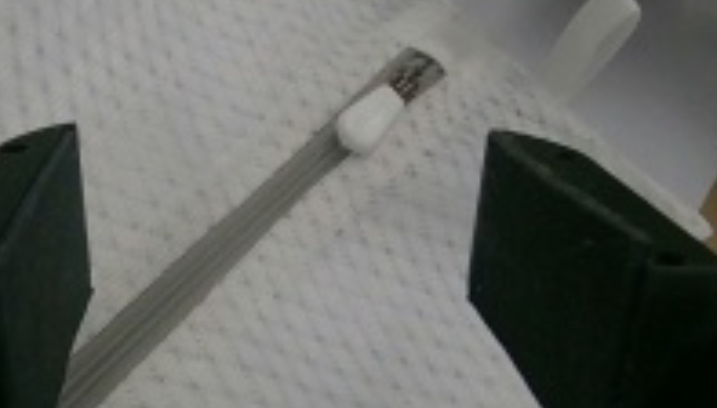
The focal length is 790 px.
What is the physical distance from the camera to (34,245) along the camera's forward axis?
0.273 feet

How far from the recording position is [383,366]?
0.594 feet

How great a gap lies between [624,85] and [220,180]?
0.154 m

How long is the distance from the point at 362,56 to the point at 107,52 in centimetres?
7.0

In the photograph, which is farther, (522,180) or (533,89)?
(533,89)

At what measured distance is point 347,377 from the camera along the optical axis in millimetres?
175

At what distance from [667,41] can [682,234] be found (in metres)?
0.230

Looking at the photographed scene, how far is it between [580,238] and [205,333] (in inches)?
3.56

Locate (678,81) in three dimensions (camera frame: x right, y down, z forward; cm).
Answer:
(10.7, -4.2, 29.0)

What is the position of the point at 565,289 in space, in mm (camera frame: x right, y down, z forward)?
(23, 10, 96)

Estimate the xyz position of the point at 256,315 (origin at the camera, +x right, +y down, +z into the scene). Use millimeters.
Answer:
(-22, 24, 169)

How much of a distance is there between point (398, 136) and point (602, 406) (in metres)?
0.124

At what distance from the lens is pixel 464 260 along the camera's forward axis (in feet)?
0.674

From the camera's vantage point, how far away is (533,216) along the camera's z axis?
0.103m

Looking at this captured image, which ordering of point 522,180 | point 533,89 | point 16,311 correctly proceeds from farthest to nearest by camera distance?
1. point 533,89
2. point 522,180
3. point 16,311

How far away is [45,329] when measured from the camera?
0.285ft

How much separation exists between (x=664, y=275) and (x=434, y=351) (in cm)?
11.2

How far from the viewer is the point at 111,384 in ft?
0.482

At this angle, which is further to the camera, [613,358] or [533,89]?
[533,89]

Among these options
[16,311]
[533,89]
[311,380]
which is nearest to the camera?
[16,311]

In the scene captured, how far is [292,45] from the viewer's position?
205 millimetres

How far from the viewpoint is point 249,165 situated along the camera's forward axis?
18.4 cm
